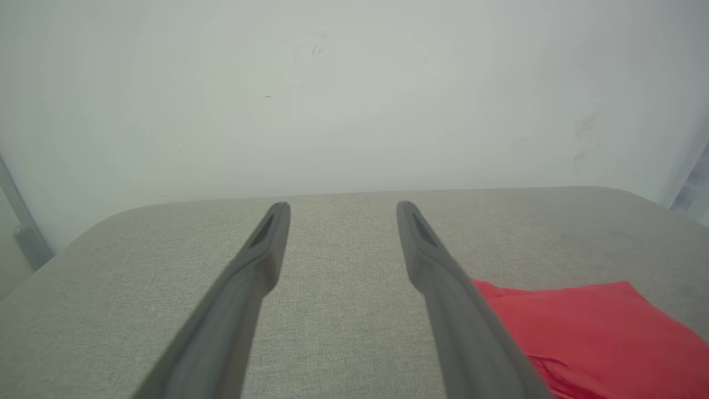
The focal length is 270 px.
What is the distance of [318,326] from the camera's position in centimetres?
25.4

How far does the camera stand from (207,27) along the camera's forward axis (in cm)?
51.4

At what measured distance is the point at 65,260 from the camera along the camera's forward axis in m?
0.343

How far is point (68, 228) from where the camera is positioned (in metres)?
0.643

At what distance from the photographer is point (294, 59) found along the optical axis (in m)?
0.559

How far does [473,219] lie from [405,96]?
0.329 meters

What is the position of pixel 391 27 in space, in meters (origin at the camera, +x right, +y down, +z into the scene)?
(0.076, -0.334, 0.560)

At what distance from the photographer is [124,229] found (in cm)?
40.6

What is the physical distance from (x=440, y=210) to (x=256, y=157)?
0.425 metres

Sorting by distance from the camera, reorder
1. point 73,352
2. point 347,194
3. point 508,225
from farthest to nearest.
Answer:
point 347,194, point 508,225, point 73,352

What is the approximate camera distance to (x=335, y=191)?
0.697 metres

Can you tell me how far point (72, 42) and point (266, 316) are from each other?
650 millimetres

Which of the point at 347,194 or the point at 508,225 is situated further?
the point at 347,194

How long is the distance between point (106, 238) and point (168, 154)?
0.269 metres

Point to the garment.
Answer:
[587, 327]

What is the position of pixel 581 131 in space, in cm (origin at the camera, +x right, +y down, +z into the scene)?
(62.1, -15.8, 73.2)

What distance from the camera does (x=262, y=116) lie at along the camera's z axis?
1.961 ft

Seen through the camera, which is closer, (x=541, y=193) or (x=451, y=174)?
(x=541, y=193)
